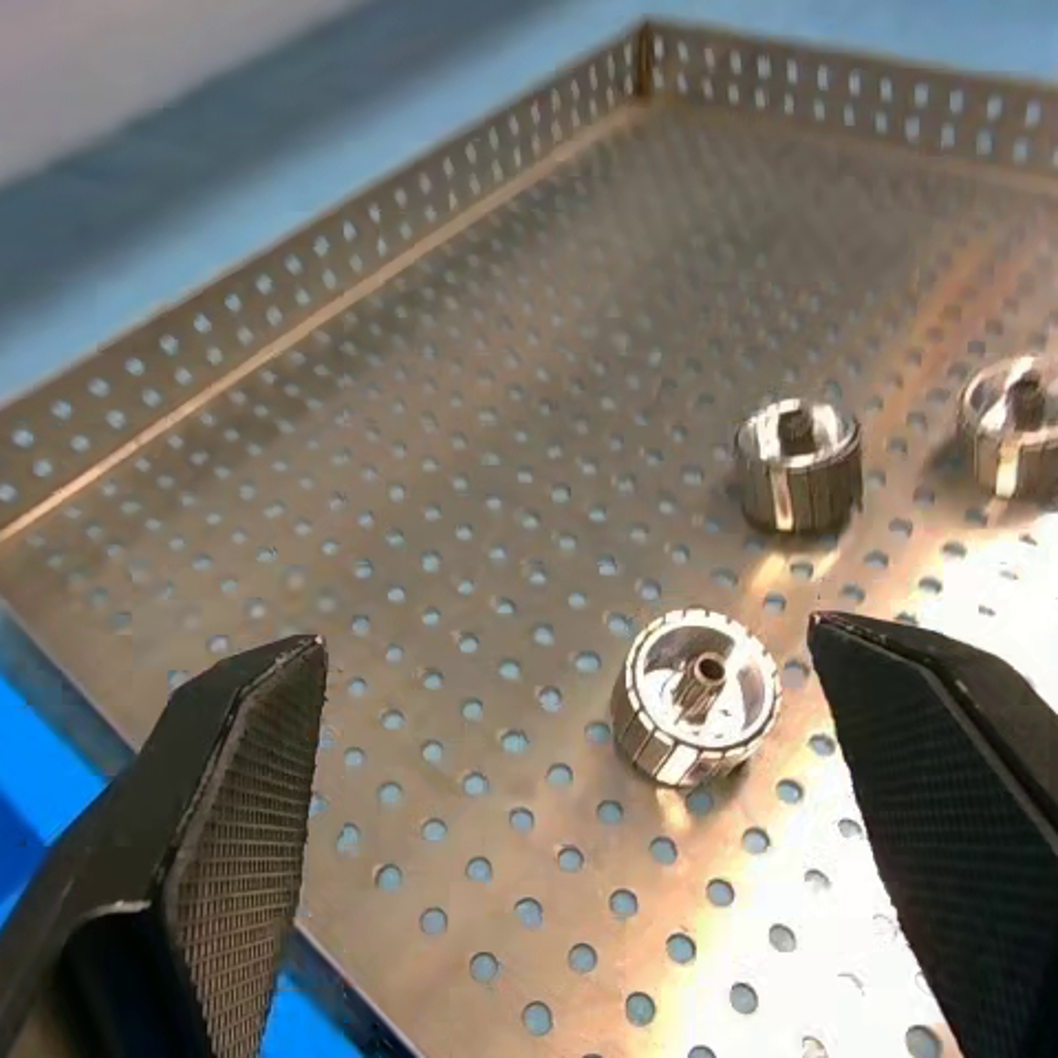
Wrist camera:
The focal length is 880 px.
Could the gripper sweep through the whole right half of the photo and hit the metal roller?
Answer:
Yes
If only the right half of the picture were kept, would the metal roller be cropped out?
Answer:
No
